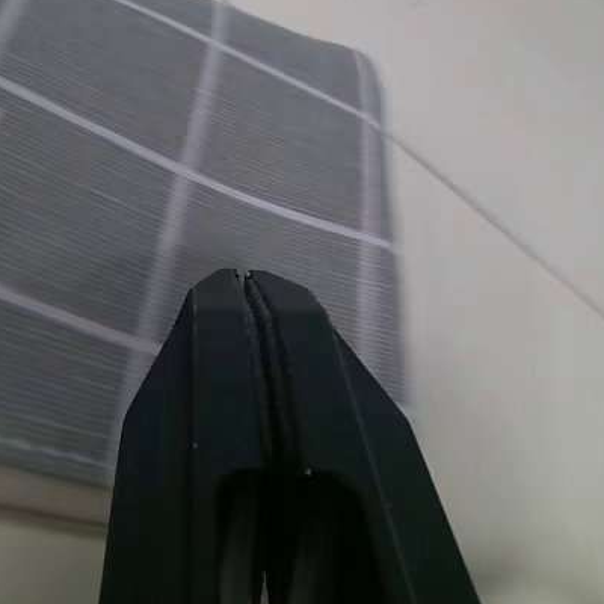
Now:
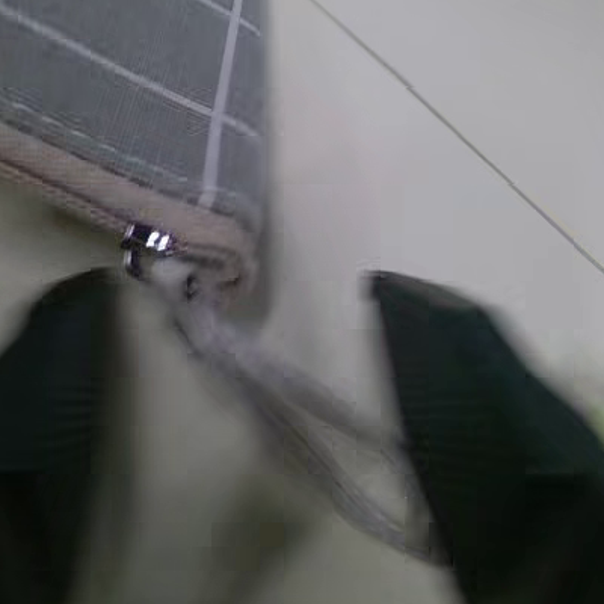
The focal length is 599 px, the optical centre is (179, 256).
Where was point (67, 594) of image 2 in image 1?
on the gripper
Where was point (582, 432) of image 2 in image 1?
on the gripper
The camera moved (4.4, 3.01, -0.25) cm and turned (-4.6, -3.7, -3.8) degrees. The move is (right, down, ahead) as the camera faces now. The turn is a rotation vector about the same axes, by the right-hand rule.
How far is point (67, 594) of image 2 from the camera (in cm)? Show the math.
Match in image 1: it moves with the camera, so can't triangulate
Estimated depth ≈ 7.0 cm
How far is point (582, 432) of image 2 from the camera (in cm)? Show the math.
Match in image 1: it moves with the camera, so can't triangulate
Estimated depth ≈ 6.6 cm
